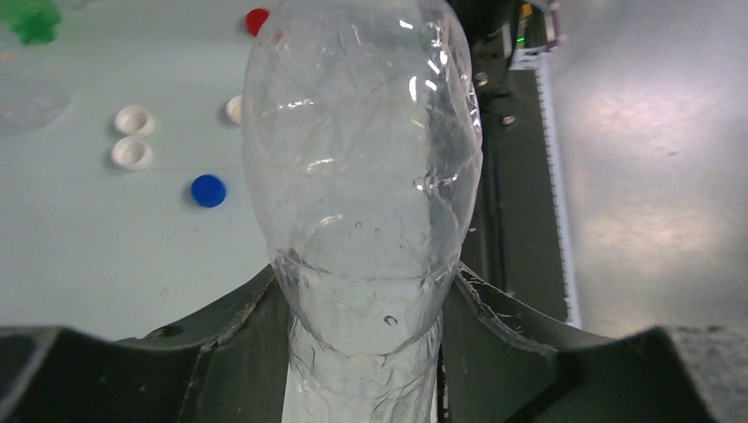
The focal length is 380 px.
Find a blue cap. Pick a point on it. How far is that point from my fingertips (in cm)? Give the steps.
Where the fingertips would meet: pixel (370, 257), depth ~ 14.9 cm
Blue cap: pixel (209, 189), depth ~ 35.5 cm
Ahead = object depth - fingertip depth = 35.5 - 14.9 = 20.6 cm
Right of the fingertips ~ -15.5 cm
Down from the fingertips ~ -4.0 cm
Straight-line distance = sqrt(ahead**2 + right**2 + down**2) = sqrt(20.6**2 + (-15.5)**2 + (-4.0)**2) = 26.1 cm
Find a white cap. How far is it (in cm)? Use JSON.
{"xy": [130, 150], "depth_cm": 36.6}
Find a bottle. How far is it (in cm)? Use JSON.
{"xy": [362, 118], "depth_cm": 8.7}
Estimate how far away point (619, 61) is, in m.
0.447
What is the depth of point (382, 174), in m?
0.088
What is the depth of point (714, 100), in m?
0.439
